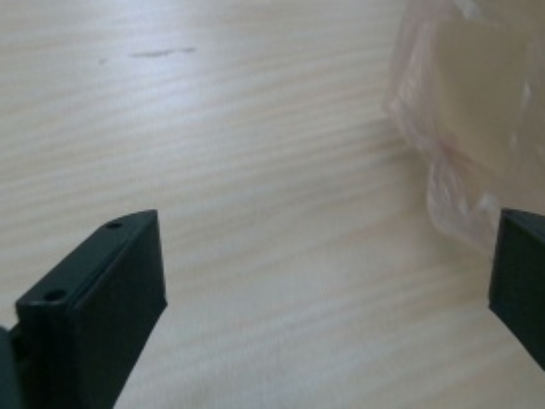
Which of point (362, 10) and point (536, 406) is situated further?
point (362, 10)

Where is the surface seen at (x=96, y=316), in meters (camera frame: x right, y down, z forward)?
(-0.028, 0.018, 0.071)

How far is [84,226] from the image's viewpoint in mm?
175

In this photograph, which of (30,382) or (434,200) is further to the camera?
(434,200)

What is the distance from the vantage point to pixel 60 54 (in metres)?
0.236

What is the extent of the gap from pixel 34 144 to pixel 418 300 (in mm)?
177

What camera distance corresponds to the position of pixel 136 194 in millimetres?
185

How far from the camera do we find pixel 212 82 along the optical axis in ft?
0.753

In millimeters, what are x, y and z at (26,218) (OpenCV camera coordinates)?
(-97, 6, 175)

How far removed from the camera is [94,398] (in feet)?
0.230

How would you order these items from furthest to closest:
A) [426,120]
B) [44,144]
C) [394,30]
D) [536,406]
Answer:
[394,30], [44,144], [426,120], [536,406]

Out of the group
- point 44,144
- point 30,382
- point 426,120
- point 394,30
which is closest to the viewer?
point 30,382

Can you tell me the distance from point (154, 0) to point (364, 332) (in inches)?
9.30

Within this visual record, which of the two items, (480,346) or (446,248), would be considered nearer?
(480,346)

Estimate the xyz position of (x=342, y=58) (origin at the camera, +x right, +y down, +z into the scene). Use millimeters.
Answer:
(41, -84, 249)

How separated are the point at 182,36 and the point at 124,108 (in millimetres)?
66

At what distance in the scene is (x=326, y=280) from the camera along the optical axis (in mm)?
165

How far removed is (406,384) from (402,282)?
38 mm

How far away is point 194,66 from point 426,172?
0.134m

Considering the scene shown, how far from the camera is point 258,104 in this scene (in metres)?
0.221

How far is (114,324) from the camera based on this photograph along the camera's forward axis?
3.00 inches

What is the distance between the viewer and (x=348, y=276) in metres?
0.167

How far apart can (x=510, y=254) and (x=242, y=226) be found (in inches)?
4.31
